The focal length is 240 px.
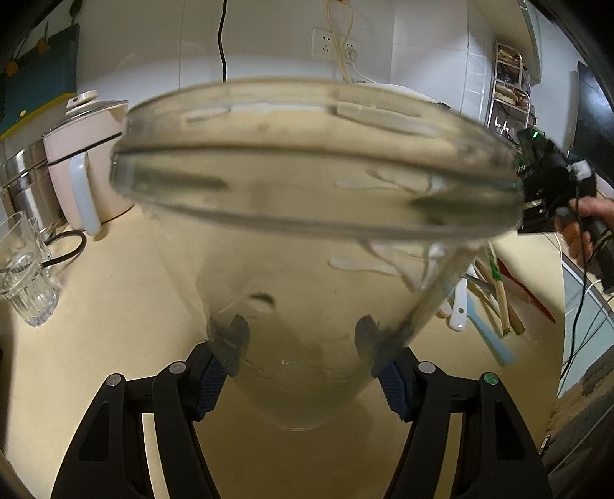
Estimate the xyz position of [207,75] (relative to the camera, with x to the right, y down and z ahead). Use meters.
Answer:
(-0.200, -0.382, 0.357)

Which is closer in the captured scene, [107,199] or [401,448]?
[401,448]

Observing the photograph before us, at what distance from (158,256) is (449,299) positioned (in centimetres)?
31.7

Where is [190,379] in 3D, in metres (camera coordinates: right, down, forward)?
(-0.041, 0.045, 0.071)

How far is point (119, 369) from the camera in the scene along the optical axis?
0.420 feet

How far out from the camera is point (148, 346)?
0.498 ft

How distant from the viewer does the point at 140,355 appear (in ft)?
0.472

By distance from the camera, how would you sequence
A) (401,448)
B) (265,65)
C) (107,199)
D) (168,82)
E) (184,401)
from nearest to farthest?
1. (184,401)
2. (401,448)
3. (107,199)
4. (168,82)
5. (265,65)

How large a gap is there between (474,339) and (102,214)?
0.505m

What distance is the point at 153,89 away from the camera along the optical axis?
0.309m

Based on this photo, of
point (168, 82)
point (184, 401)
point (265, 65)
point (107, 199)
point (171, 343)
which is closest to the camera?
point (184, 401)

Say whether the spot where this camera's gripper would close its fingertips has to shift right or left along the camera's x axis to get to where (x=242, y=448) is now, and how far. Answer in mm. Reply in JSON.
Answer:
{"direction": "left", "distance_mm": 36}

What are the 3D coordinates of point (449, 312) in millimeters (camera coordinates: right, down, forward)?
(139, 52, 189)

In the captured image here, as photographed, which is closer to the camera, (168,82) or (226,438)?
(226,438)

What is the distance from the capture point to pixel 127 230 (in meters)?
0.271

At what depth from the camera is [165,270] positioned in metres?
0.219

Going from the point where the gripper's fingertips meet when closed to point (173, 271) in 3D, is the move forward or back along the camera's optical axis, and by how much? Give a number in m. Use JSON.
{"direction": "forward", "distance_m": 0.089}

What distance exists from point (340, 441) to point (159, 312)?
17.7cm

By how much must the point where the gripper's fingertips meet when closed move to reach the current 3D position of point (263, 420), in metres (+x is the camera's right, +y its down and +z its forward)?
(-0.025, 0.067, -0.009)

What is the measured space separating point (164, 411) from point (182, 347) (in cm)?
12.2

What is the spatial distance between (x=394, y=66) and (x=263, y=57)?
469 mm

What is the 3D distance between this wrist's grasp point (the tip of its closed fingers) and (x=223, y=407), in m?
0.081

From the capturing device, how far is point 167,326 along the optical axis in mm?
170

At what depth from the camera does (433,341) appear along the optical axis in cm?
16.9

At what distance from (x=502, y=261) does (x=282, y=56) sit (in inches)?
24.26

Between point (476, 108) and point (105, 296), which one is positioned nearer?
point (105, 296)

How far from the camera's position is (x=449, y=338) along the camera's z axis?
170 mm
